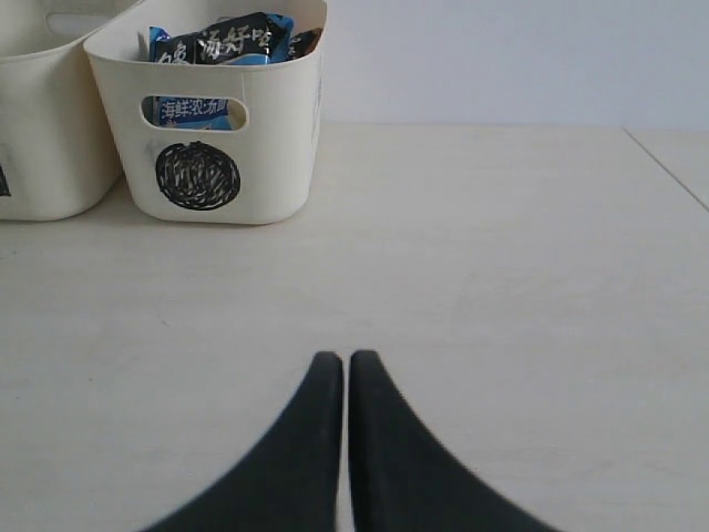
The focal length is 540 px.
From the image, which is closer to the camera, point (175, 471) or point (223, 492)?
point (223, 492)

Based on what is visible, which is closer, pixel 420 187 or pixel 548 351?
pixel 548 351

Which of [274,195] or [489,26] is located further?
[489,26]

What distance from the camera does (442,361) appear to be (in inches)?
13.97

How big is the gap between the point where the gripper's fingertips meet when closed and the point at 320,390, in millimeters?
25

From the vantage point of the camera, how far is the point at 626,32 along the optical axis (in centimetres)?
60.4

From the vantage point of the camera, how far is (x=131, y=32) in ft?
1.608

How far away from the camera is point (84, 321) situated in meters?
0.379

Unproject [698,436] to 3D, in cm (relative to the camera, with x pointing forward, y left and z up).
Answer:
(31.6, -19.8, -11.1)

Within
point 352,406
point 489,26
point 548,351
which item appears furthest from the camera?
point 489,26

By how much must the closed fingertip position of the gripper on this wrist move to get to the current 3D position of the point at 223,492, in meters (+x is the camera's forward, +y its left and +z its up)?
(-0.054, 0.015, 0.002)

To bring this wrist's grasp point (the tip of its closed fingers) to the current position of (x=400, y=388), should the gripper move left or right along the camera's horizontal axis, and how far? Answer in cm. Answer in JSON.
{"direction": "right", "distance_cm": 3.0}

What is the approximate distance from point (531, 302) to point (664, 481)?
14.4cm

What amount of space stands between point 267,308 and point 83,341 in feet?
0.398

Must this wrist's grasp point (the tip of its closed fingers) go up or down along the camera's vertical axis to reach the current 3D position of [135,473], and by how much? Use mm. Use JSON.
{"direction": "down", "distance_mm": 89}

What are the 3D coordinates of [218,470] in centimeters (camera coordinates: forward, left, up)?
(29.1, 7.1, -12.1)

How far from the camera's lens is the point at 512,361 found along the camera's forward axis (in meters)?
0.358

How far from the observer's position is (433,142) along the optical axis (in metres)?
0.630

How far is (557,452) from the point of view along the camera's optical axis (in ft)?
1.000

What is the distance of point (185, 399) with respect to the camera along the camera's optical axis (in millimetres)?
327

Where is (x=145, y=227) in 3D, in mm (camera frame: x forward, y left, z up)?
(475, 180, 13)

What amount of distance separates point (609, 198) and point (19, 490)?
0.518m

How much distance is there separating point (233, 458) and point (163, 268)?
18.4cm

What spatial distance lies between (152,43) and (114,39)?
0.043 meters

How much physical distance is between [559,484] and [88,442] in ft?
0.836

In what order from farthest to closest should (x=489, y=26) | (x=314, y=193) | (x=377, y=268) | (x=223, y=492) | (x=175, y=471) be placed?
(x=489, y=26)
(x=314, y=193)
(x=377, y=268)
(x=175, y=471)
(x=223, y=492)

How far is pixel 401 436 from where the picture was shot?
8.2cm
